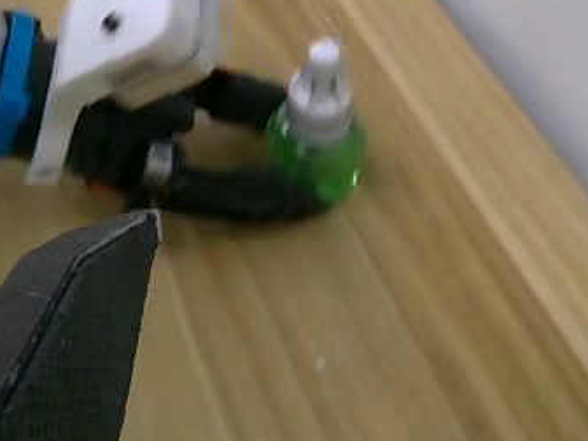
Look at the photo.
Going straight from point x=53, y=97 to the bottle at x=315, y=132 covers 11 centimetres.
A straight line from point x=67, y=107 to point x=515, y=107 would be 21 centimetres long.
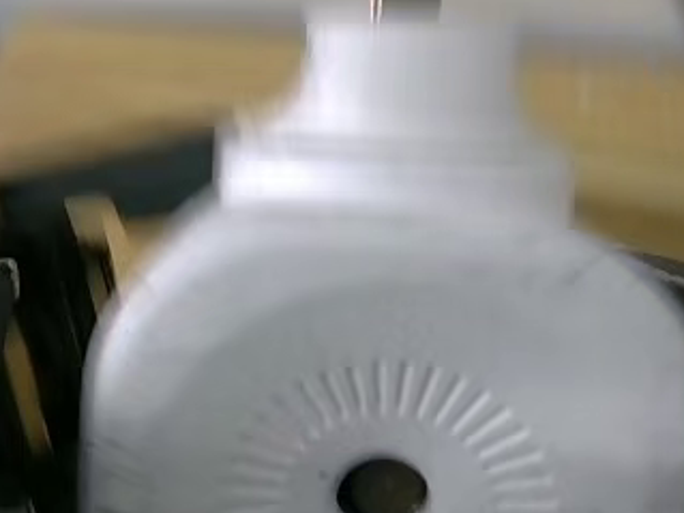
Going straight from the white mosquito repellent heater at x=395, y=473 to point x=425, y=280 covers 2 centimetres.
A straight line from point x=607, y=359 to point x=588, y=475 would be 1 centimetre long.
